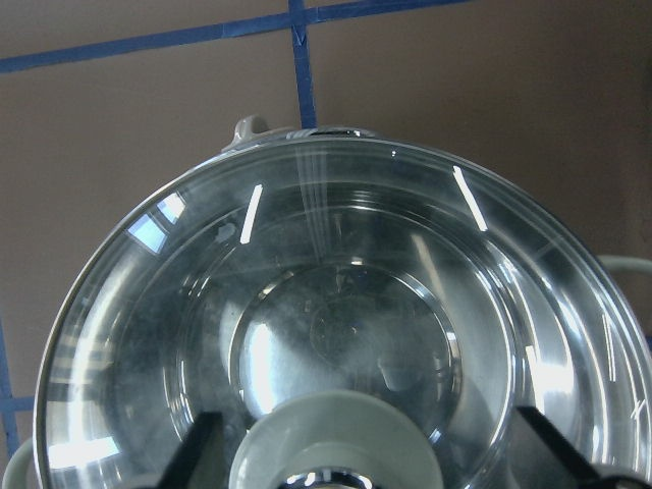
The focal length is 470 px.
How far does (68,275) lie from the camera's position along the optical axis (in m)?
0.327

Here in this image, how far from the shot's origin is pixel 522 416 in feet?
0.449

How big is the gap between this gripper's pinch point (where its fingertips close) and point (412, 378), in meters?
0.129

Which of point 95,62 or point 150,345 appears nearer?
point 150,345

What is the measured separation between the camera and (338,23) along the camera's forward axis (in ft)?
1.002

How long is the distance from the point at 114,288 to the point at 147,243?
0.074ft

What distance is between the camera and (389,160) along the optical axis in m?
0.181

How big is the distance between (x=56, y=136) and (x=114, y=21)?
8.7 centimetres

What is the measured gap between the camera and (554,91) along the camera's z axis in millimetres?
298

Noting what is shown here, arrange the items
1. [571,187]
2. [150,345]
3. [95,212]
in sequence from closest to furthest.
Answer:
[150,345] → [571,187] → [95,212]

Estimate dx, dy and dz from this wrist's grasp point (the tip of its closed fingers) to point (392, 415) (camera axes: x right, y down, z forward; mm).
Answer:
(9, -4, -7)

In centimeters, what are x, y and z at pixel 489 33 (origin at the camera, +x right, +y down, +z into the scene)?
(10.0, -13.3, 29.9)

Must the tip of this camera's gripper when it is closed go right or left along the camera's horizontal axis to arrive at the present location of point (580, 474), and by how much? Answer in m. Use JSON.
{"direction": "right", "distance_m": 0.047}

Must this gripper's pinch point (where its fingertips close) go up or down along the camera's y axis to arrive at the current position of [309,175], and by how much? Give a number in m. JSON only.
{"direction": "up", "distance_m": 0.087}

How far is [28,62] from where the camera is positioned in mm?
321

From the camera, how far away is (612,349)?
17.6cm

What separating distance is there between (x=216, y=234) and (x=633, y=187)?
0.260 meters

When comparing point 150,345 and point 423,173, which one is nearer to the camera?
point 423,173

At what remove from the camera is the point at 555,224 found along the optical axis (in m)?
0.172

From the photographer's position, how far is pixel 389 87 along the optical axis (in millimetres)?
305

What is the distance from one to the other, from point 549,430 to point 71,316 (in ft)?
0.572

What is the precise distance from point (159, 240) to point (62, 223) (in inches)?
6.87

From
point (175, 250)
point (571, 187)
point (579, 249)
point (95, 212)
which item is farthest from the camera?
point (95, 212)

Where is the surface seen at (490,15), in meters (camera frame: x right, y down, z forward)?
(0.101, -0.143, 0.299)

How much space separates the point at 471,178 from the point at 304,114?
6.43 inches

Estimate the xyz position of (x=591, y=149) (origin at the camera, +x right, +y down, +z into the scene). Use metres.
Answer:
(0.165, -0.059, 0.299)

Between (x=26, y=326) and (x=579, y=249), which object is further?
(x=26, y=326)
